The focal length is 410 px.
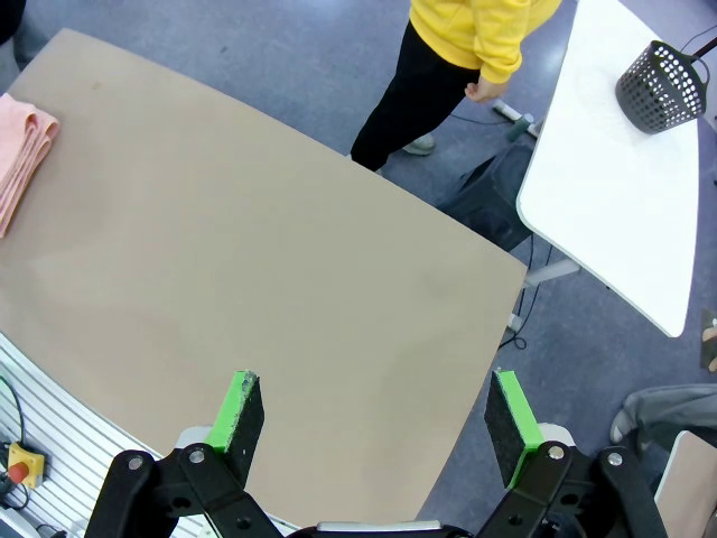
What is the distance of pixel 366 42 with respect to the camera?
1.783 m

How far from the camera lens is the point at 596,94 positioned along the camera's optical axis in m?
0.888

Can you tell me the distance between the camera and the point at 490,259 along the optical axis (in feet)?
2.361

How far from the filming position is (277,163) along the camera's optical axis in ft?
2.225

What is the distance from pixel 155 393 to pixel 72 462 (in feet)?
1.131

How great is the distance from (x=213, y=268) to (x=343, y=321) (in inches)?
8.97

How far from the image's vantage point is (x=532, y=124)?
182.9 centimetres

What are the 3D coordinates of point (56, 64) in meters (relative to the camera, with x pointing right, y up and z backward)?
(-0.677, 0.473, -0.628)

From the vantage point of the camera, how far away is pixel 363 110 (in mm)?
1697

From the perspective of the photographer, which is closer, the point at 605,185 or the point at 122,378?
the point at 122,378

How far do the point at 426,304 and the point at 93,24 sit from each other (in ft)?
7.528

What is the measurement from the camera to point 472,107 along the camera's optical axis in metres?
1.849

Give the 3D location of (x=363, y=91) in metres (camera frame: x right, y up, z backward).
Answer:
(0.016, 0.843, -1.719)

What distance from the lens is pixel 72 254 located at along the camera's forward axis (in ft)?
1.908

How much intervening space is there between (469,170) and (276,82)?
97.0 centimetres

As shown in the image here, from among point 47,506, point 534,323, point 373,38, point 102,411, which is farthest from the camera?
point 373,38

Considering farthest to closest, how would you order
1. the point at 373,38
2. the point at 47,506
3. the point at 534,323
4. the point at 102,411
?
1. the point at 373,38
2. the point at 534,323
3. the point at 47,506
4. the point at 102,411

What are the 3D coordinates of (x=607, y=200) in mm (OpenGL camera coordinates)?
(583, 179, -819)

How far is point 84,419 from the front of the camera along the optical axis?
0.655 m

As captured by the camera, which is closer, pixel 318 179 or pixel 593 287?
pixel 318 179

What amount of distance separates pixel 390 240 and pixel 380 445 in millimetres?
344

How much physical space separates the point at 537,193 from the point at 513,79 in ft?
4.946

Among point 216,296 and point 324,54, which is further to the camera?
point 324,54
